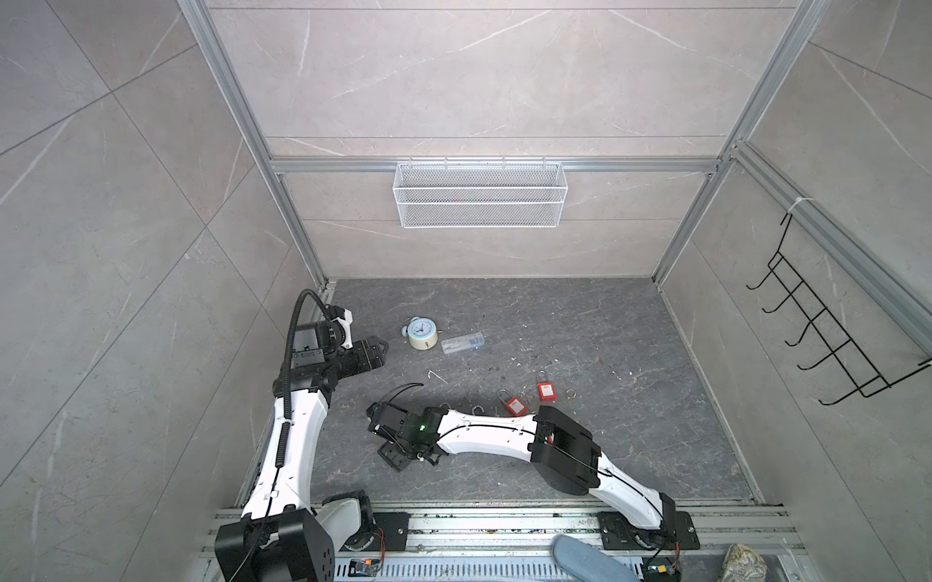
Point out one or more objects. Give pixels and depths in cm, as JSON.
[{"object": "white wire basket", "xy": [420, 203], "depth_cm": 101.2}]
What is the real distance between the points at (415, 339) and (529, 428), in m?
0.556
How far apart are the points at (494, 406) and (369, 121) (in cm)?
78.5
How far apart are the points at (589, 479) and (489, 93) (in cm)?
82.1
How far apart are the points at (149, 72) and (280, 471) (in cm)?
70.7
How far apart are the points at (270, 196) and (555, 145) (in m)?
0.785
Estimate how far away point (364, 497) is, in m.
0.699
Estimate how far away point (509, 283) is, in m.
1.226
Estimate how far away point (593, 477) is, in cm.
56.2
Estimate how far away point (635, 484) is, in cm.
62.0
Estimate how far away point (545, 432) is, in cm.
57.0
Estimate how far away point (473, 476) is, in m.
0.828
